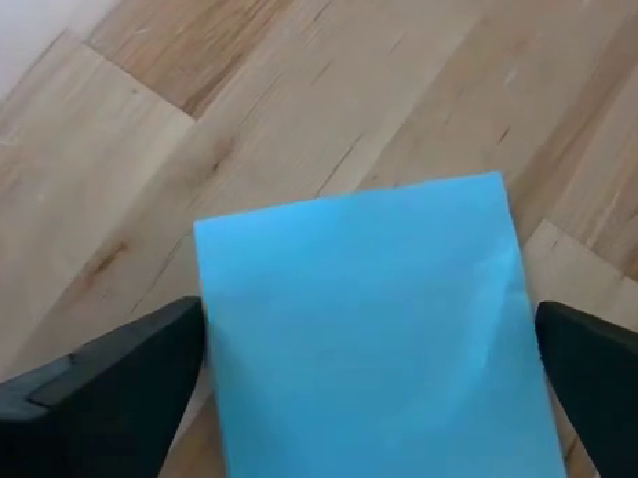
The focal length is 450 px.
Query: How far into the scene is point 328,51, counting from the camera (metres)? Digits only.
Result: 0.098
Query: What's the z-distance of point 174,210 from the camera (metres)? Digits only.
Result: 0.095
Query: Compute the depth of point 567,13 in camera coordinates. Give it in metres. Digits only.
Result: 0.098
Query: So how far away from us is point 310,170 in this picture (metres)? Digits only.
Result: 0.095
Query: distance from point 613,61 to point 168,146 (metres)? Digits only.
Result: 0.100
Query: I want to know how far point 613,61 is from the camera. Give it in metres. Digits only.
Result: 0.097
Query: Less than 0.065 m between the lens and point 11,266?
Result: Nope.
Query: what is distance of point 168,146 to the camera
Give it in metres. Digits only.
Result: 0.096
